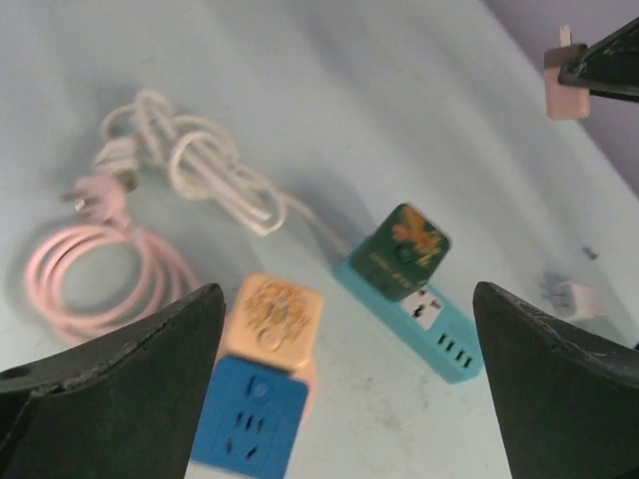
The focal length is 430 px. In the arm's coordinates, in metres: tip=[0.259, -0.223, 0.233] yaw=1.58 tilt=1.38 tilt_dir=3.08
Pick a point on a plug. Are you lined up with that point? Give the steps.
Plug: pixel (274, 314)
Where the gripper would land, going straight down: (270, 368)
Error right in the image ≈ -0.001 m
Error up in the image ≈ 0.034 m
Image right, in the arm's axes = (cos(yaw), sin(yaw)) = (cos(1.58), sin(1.58)) = (-0.009, 1.000)
Image up, in the arm's axes = (-sin(yaw), cos(yaw)) = (-1.000, -0.009)
Move = error right × image right + error up × image up = -0.001 × (-0.009, 1.000) + 0.034 × (-1.000, -0.009) = (-0.034, -0.001) m
New position = tip + move = (0.259, -0.223) + (-0.034, -0.001) = (0.225, -0.224) m
Distance to move = √((-0.034)² + (-0.001)²) = 0.034 m
Lined up (within 0.02 m)? 0.034 ≥ 0.02, so no
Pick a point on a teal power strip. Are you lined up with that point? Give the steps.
Teal power strip: pixel (424, 319)
Where the gripper would land, going straight down: (270, 368)
Error right in the image ≈ 0.146 m
Error up in the image ≈ 0.063 m
Image right, in the arm's axes = (cos(yaw), sin(yaw)) = (cos(1.58), sin(1.58)) = (-0.009, 1.000)
Image up, in the arm's axes = (-sin(yaw), cos(yaw)) = (-1.000, -0.009)
Move = error right × image right + error up × image up = 0.146 × (-0.009, 1.000) + 0.063 × (-1.000, -0.009) = (-0.064, 0.145) m
New position = tip + move = (0.259, -0.223) + (-0.064, 0.145) = (0.195, -0.078) m
Distance to move = √((-0.064)² + 0.145²) = 0.158 m
Lined up (within 0.02 m)? 0.158 ≥ 0.02, so no
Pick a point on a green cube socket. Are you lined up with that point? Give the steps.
Green cube socket: pixel (397, 258)
Where the gripper would land, going straight down: (270, 368)
Error right in the image ≈ 0.092 m
Error up in the image ≈ 0.089 m
Image right, in the arm's axes = (cos(yaw), sin(yaw)) = (cos(1.58), sin(1.58)) = (-0.009, 1.000)
Image up, in the arm's axes = (-sin(yaw), cos(yaw)) = (-1.000, -0.009)
Move = error right × image right + error up × image up = 0.092 × (-0.009, 1.000) + 0.089 × (-1.000, -0.009) = (-0.090, 0.091) m
New position = tip + move = (0.259, -0.223) + (-0.090, 0.091) = (0.169, -0.132) m
Distance to move = √((-0.090)² + 0.091²) = 0.128 m
Lined up (within 0.02 m)? 0.128 ≥ 0.02, so no
